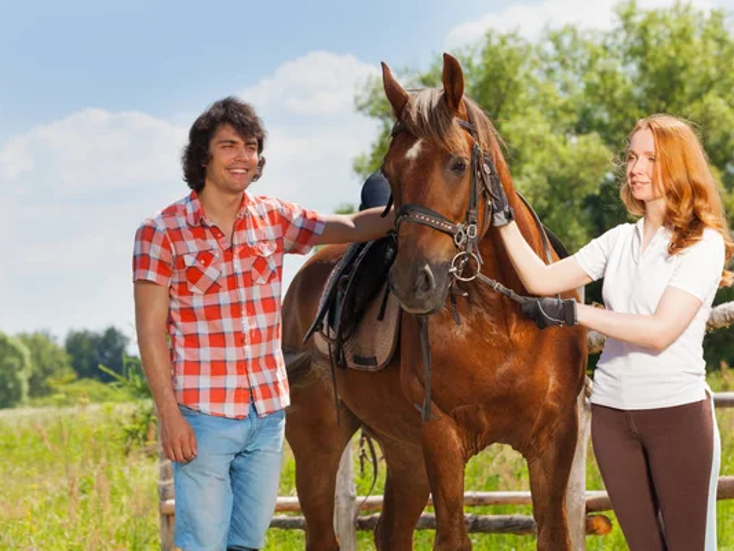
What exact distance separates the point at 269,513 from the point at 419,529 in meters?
3.42

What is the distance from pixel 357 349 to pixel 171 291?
1.47m

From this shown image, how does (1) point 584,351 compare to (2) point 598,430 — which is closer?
(2) point 598,430

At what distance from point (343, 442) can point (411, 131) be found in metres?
2.66

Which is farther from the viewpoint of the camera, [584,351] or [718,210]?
[584,351]

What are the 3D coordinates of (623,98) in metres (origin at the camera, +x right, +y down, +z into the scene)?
(8.40, -5.80, 32.67)

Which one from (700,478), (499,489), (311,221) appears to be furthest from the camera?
(499,489)

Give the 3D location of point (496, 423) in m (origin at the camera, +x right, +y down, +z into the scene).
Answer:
(0.54, 0.61, 4.12)

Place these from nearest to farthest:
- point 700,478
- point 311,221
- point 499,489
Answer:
point 700,478
point 311,221
point 499,489

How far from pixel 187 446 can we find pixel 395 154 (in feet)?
4.35

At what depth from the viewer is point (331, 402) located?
576 cm

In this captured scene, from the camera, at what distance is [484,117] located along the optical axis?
401cm

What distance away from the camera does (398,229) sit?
12.1 feet

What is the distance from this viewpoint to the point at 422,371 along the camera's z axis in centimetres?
414

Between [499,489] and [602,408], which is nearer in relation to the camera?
[602,408]

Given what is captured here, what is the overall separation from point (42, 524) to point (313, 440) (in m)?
3.23

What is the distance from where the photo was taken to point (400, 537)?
19.2ft

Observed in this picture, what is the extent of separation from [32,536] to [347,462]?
99.8 inches

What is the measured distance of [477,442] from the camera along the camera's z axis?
4186 millimetres

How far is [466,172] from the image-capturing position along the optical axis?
3721mm

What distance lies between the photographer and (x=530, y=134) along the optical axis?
103 ft

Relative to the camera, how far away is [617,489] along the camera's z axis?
133 inches

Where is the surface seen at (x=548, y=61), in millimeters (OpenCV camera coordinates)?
(6764, -7968, 37064)
